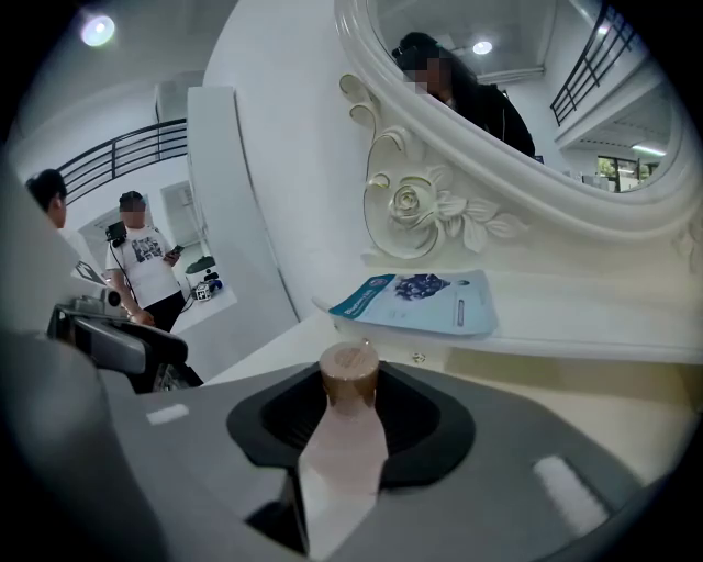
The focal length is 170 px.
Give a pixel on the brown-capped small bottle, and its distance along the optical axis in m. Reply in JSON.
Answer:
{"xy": [348, 381], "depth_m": 0.078}

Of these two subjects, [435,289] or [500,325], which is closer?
[500,325]

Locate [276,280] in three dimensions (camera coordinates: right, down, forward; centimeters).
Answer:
(-38.2, 0.6, 79.3)

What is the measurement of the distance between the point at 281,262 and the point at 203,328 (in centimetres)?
46.9

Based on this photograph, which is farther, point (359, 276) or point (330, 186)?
point (330, 186)

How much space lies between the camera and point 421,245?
0.711 ft

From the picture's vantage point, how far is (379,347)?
172 millimetres

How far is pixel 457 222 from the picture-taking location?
176 millimetres

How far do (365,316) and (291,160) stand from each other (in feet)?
1.60

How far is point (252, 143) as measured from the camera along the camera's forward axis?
1.717 ft

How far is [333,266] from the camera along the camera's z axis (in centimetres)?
46.7

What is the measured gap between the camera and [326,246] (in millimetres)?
452

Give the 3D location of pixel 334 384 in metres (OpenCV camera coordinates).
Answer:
(-0.010, 0.057, 0.081)

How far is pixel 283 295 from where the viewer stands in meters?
0.83

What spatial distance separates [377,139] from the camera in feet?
0.61

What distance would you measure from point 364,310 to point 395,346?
0.05 metres

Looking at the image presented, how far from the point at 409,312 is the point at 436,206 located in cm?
13.5

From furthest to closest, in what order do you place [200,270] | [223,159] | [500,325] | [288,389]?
1. [200,270]
2. [223,159]
3. [500,325]
4. [288,389]
